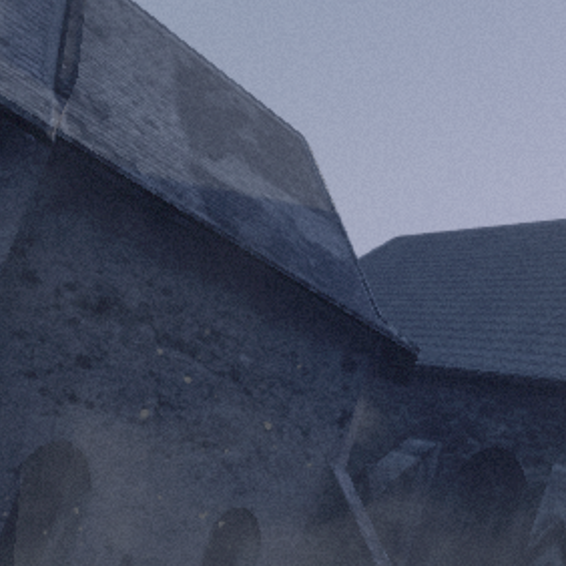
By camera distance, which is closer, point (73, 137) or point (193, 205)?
point (73, 137)

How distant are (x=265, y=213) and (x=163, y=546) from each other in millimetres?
5060

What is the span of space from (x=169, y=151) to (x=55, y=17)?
7.06ft

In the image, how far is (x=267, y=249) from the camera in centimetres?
906

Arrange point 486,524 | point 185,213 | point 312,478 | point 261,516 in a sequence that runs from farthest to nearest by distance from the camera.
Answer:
point 486,524 > point 312,478 > point 261,516 > point 185,213

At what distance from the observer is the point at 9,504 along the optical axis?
6793 millimetres

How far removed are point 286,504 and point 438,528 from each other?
323 centimetres

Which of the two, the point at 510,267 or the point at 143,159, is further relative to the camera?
the point at 510,267

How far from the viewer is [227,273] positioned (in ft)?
28.5

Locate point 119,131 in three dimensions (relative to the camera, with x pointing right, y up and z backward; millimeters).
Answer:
(-2102, 1888, -8088)

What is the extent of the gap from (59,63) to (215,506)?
19.3 ft

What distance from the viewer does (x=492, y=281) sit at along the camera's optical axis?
14.4 m

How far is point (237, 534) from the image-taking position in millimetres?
8924

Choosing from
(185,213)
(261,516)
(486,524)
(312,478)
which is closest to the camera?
(185,213)

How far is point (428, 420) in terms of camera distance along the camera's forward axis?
12.0m

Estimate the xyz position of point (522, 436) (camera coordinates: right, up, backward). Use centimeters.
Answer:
(378, -253, -1082)

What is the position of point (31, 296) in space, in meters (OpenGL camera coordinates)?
(-2.84, -0.15, -6.89)

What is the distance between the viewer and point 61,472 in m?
7.22

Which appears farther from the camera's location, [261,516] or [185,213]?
[261,516]

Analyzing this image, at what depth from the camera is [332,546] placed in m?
9.21

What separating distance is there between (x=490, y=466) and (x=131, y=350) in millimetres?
6736

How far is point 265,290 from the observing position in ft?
29.9

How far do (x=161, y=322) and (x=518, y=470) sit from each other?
21.1 feet
